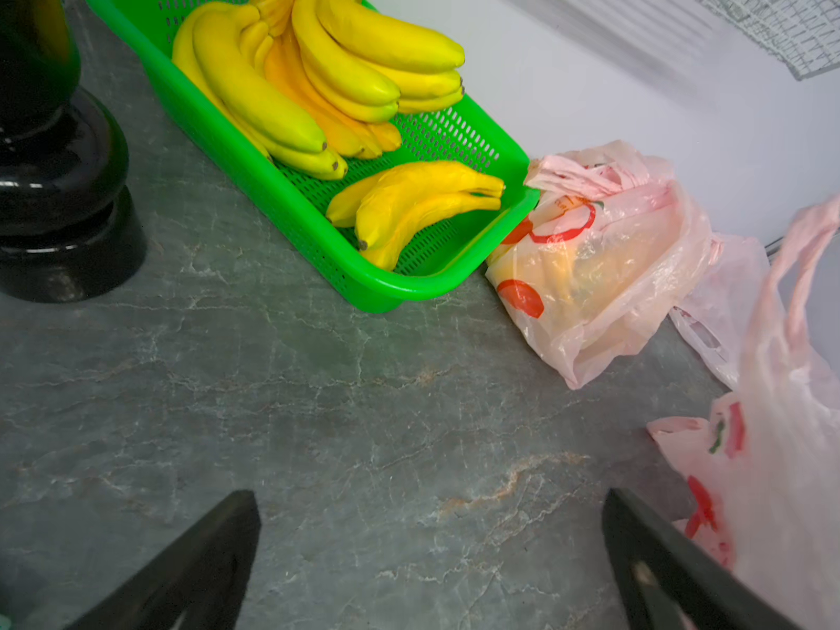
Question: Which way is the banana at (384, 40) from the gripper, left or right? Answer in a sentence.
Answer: To line up with the banana at (384, 40), the gripper must shift left.

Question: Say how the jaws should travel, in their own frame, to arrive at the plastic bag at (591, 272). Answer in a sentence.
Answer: Using the gripper's own axes, the move from the fingertips to the plastic bag at (591, 272) is 0.166 metres right, 0.037 metres down and 0.263 metres forward.

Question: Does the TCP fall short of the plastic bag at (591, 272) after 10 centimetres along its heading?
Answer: Yep.

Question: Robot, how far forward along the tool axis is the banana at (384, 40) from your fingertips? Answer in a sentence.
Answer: The forward distance from the fingertips along the gripper's axis to the banana at (384, 40) is 0.331 metres.

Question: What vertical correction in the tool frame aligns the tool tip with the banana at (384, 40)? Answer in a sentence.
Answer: The up/down move of the end effector in its own frame that lines it up with the banana at (384, 40) is 0.149 metres up.

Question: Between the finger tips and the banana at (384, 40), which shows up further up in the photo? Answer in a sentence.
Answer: The banana at (384, 40) is further up in the photo.

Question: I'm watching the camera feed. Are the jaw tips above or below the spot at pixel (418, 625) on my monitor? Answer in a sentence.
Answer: The jaw tips appear above the spot at pixel (418, 625) in the image.

